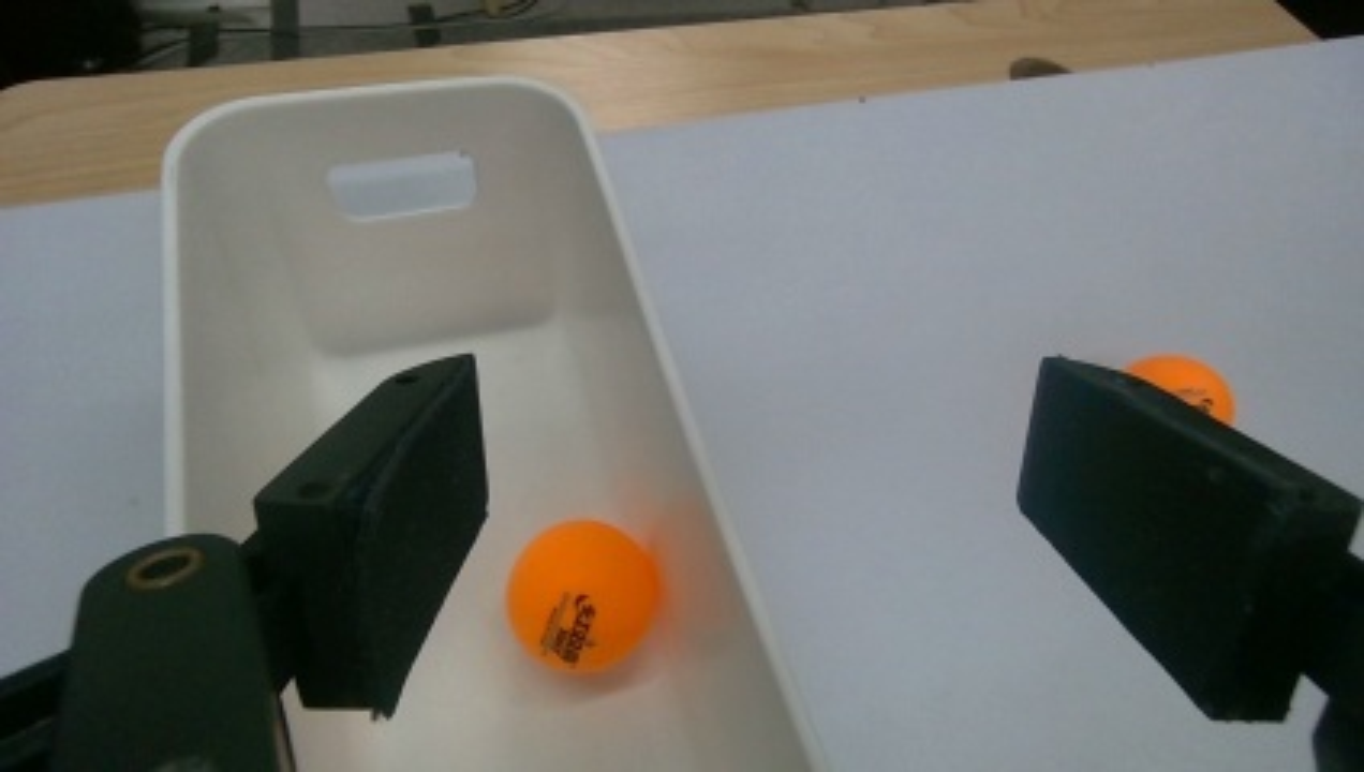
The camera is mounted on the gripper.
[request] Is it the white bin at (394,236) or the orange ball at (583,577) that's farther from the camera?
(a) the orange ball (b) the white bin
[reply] (b) the white bin
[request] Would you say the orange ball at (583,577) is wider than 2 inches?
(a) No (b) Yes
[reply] (a) No
